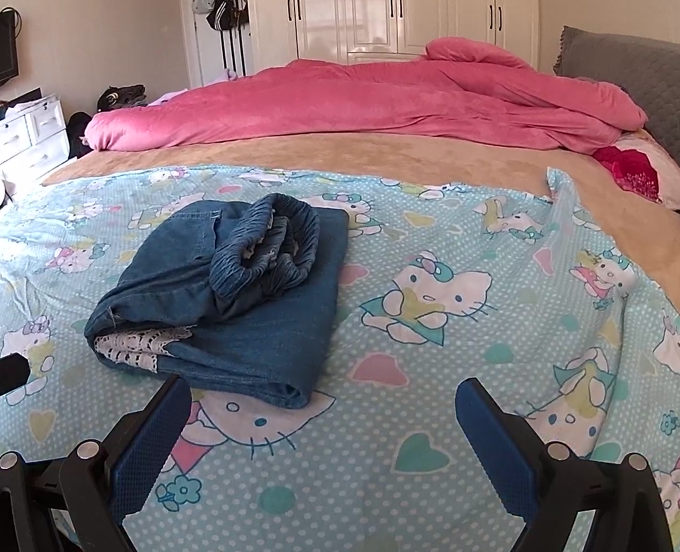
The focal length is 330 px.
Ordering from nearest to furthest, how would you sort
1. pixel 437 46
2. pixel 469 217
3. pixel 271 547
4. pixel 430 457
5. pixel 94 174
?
pixel 271 547
pixel 430 457
pixel 469 217
pixel 94 174
pixel 437 46

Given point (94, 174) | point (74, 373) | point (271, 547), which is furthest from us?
point (94, 174)

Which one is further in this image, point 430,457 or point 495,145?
point 495,145

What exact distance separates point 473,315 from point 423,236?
0.126 meters

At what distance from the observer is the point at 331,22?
2.034 metres

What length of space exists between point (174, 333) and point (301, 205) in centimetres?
15.1

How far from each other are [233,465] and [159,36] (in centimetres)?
357.5

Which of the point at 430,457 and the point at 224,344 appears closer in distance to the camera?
the point at 430,457

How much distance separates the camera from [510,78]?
0.771m

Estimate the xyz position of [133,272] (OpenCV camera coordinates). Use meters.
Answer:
(-0.169, -0.004, 0.234)

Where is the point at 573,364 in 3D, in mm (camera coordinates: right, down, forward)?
(175, 63, 194)

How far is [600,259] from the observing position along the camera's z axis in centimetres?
30.7

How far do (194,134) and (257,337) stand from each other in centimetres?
74.5

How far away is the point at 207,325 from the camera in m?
0.218

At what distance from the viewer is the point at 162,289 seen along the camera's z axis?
0.664ft

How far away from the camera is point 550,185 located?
45.2cm

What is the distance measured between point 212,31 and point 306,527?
3.823 meters

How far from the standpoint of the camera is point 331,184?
45.5 centimetres

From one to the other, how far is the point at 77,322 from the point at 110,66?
9.053ft

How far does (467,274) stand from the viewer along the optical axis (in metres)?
0.287

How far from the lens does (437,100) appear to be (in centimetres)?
74.3

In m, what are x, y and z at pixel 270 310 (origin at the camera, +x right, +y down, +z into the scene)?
(-0.050, 0.025, 0.235)

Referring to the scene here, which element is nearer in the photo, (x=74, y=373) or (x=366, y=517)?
(x=366, y=517)
